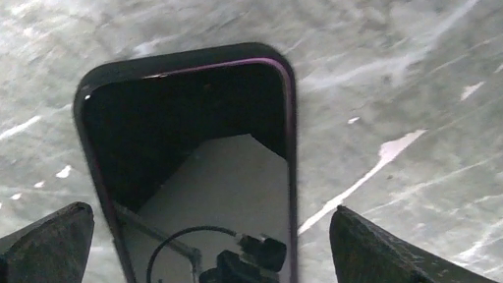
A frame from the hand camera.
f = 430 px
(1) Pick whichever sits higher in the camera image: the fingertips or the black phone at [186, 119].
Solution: the black phone at [186, 119]
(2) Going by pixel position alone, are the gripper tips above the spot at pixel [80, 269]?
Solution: yes
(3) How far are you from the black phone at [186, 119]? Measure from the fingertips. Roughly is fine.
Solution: 0.03 meters
